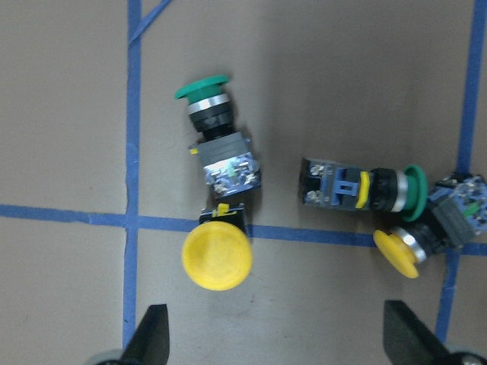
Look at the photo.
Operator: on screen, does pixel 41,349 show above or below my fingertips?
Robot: Below.
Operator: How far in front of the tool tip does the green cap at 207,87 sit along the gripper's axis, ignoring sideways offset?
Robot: 7.1 cm.
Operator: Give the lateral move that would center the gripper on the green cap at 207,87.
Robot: 3.7 cm left.
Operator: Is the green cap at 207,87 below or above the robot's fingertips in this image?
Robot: Above.
